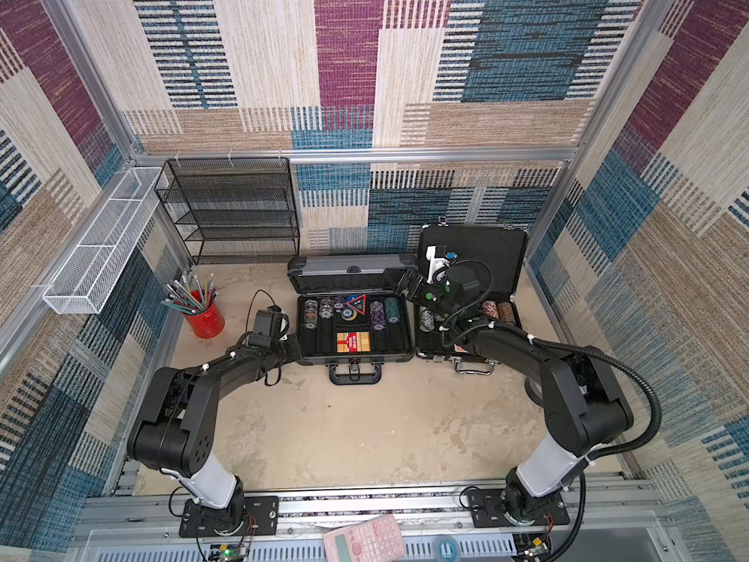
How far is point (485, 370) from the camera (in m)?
0.951
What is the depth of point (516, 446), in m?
0.841
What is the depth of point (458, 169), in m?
1.024
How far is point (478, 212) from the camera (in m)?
1.145
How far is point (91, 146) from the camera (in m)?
0.812
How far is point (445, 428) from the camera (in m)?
0.866
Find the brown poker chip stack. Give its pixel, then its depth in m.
(507, 319), 1.013 m
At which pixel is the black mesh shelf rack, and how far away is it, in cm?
(226, 210), 112.1 cm
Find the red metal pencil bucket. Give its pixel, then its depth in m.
(209, 323), 0.979 m
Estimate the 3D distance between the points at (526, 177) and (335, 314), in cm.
69.2
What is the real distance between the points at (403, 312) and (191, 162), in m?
0.712
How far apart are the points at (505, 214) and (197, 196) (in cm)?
96.6
